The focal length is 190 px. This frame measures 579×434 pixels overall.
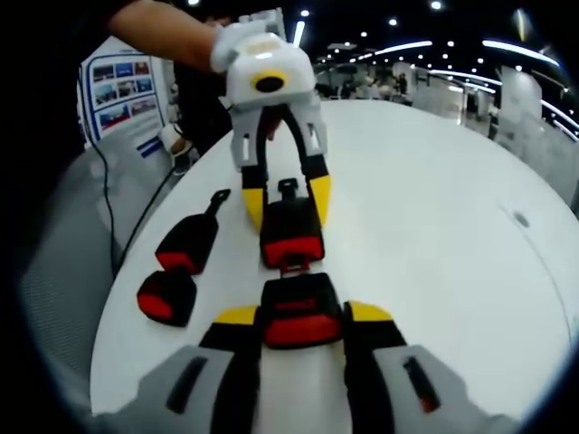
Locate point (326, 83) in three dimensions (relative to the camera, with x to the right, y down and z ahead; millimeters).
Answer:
(843, -3784, 4181)

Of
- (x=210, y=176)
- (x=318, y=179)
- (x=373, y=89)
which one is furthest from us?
(x=373, y=89)

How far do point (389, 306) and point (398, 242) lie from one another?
6.8cm

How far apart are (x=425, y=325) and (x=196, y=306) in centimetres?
18.4

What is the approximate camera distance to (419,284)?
12.8cm

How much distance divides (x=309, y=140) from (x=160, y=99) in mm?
2356

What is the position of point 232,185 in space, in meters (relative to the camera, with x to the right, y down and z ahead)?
(-0.102, -0.059, 0.294)

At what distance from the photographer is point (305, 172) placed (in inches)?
6.92

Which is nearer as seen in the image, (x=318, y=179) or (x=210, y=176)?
(x=318, y=179)

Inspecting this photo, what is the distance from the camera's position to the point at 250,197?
176 mm

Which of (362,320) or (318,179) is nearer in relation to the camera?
(362,320)

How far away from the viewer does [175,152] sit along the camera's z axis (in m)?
1.635

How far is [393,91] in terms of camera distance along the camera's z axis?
367.1cm

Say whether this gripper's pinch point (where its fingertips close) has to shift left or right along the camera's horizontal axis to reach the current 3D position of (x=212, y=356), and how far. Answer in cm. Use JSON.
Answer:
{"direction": "left", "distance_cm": 3.5}

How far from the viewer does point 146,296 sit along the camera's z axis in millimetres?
111

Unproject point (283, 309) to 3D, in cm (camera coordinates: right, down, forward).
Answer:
(-0.7, 5.1, 10.2)

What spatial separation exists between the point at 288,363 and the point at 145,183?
379mm

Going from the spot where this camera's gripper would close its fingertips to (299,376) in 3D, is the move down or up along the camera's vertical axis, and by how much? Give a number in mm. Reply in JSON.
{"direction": "down", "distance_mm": 37}

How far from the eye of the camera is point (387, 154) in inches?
12.90

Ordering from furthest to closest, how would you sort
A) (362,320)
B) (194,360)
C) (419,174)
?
1. (419,174)
2. (362,320)
3. (194,360)

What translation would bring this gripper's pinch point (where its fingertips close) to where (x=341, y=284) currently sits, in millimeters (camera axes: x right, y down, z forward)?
(33, -13, 17)

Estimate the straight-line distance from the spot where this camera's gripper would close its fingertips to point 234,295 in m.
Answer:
0.058

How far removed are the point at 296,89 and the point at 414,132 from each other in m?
0.520

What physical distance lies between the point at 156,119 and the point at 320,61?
15.620 feet

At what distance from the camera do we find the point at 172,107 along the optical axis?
761 mm

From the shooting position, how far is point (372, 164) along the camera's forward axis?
298 millimetres

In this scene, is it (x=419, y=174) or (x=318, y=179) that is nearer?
(x=318, y=179)
